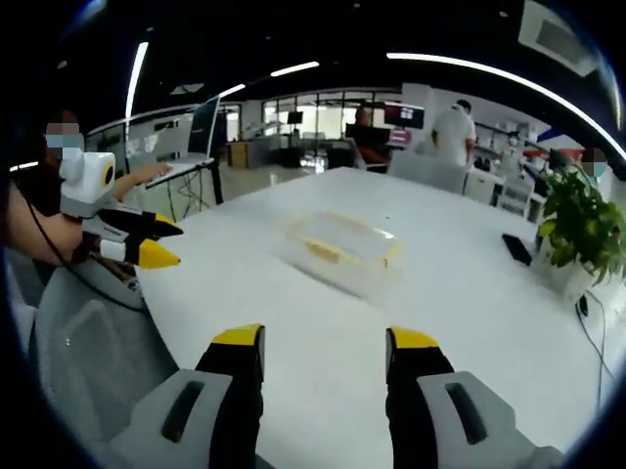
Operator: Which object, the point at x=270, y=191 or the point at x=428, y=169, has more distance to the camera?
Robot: I'd go with the point at x=428, y=169.
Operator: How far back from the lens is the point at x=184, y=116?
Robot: Close to 4.23 m.
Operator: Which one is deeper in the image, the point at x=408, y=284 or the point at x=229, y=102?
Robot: Looks like the point at x=229, y=102.
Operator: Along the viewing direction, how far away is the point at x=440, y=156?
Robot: 2.03 m or so.
